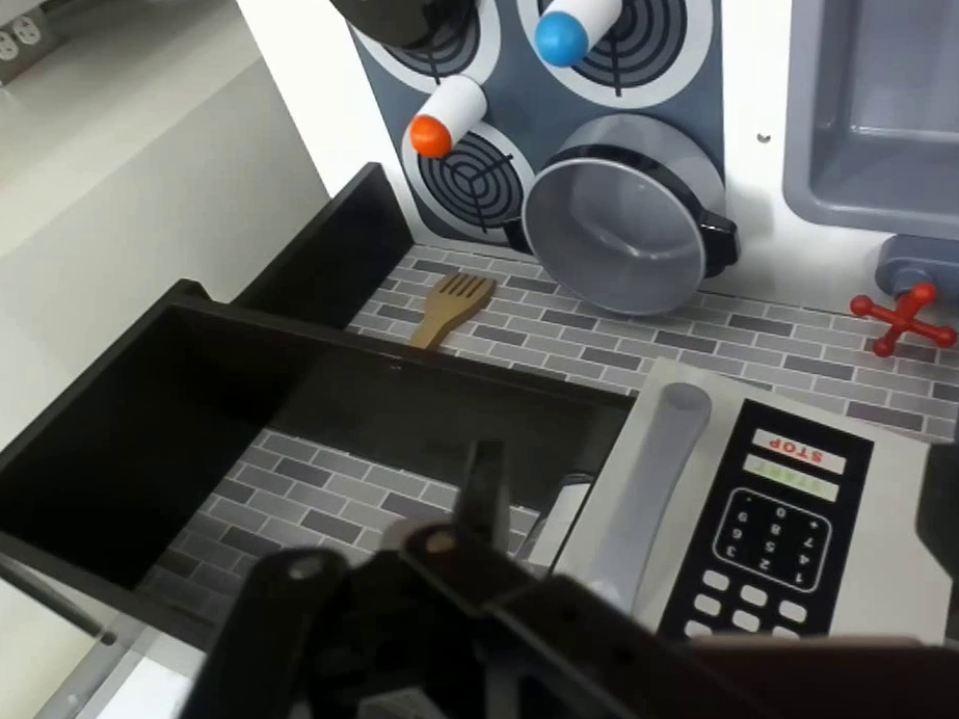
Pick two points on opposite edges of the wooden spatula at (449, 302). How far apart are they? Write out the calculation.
Real span ≈ 7.6 cm
Edge pixels: (412, 335), (481, 276)
Span in pixels = √((481 - 412)² + (335 - 276)²) = 91 px
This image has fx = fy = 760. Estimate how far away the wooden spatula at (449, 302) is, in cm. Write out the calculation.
Distance from the camera = focal length × real span / span in pixels = 760 × 7.6 / 91 = 63.5 cm
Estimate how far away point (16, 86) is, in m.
0.944
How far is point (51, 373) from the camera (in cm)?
72.3
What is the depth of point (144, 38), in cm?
97.3
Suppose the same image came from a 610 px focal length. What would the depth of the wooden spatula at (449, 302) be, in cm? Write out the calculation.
Distance from the camera = focal length × real span / span in pixels = 610 × 7.6 / 91 = 50.9 cm
